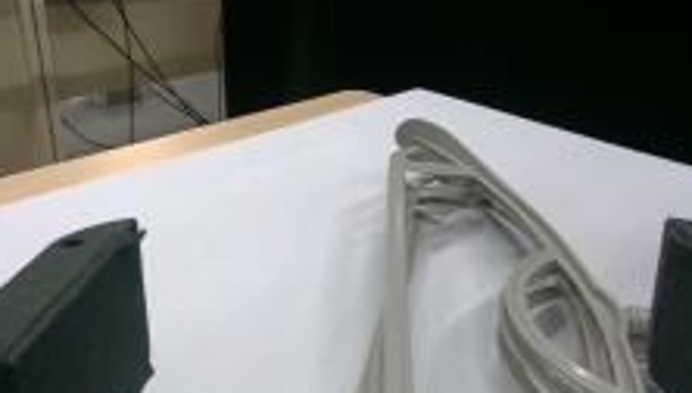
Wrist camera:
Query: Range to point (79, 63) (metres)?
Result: 1.685 metres
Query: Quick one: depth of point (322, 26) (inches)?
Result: 58.0 inches
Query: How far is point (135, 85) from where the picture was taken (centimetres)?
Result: 181.5 centimetres
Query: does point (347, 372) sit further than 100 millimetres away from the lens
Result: Yes
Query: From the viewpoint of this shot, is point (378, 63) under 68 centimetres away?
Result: No
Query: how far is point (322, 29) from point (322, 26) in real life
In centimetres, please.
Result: 0.7 centimetres
